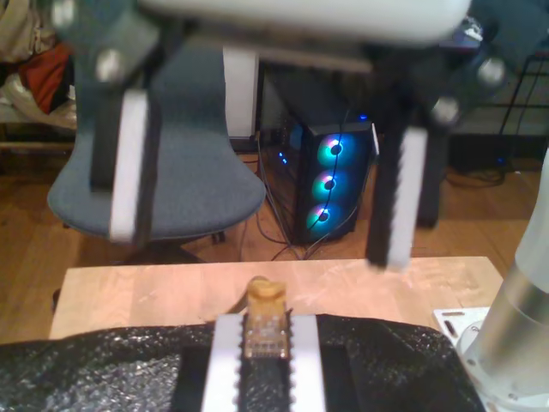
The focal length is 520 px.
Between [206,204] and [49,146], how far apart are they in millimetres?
1133

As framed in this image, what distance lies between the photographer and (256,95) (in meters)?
2.046

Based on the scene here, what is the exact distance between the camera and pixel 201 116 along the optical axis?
1464mm

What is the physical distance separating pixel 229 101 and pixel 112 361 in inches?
66.36

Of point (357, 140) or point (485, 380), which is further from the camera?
point (357, 140)

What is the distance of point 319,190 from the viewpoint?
168.0 cm

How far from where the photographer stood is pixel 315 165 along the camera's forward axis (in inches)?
63.18

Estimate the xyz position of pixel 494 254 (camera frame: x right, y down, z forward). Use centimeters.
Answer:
(77.8, 15.8, 187.3)

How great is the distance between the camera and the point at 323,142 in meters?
1.556

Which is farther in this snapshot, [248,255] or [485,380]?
[248,255]

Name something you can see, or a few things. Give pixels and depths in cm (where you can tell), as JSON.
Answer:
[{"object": "lit computer tower", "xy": [330, 180], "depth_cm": 166.3}, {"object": "grey chair", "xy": [172, 190], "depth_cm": 124.7}, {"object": "plug", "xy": [267, 330]}]

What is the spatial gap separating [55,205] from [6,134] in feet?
3.686

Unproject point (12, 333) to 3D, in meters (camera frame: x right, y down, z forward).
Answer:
(-0.714, 0.335, 1.431)

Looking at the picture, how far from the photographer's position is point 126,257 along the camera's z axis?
168.1 cm

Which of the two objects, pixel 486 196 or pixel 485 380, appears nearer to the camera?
pixel 485 380

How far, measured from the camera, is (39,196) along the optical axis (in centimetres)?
192.8

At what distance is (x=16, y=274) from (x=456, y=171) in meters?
1.769

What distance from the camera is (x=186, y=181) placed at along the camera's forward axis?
1281 millimetres
